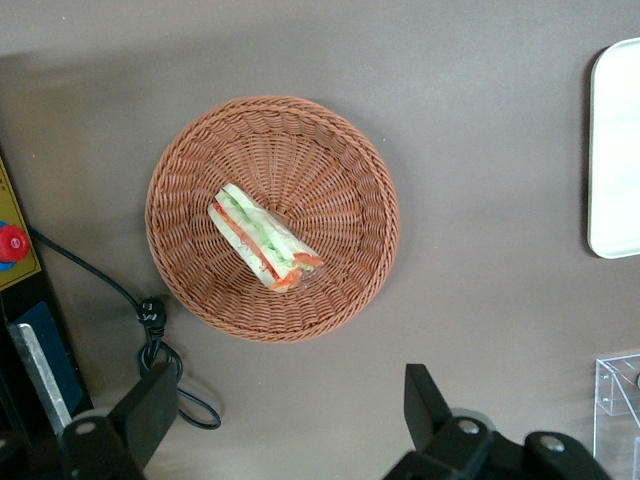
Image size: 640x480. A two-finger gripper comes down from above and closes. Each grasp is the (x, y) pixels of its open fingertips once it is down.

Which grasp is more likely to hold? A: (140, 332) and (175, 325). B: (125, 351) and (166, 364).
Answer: A

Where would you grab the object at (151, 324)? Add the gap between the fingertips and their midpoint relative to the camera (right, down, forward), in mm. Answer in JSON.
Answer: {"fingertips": [[141, 330], [173, 328]], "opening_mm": 45, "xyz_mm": [-228, 117, 534]}

